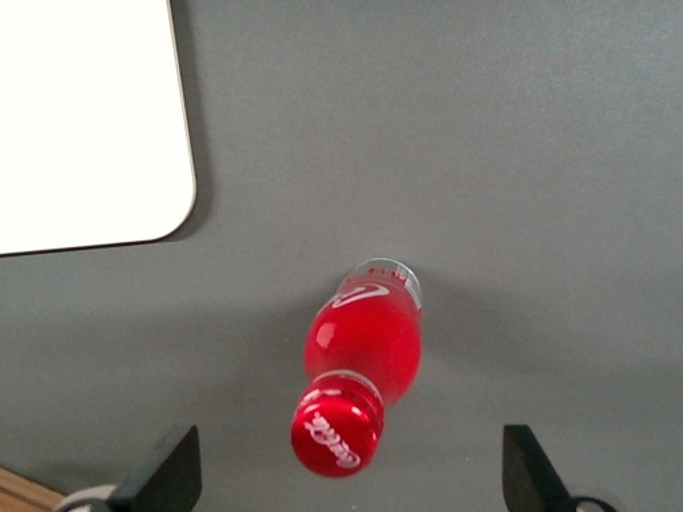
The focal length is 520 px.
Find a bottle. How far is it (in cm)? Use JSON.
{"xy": [364, 338], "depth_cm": 19.9}
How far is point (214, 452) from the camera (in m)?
0.356
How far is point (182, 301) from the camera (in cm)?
34.0
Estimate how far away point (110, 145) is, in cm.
32.4
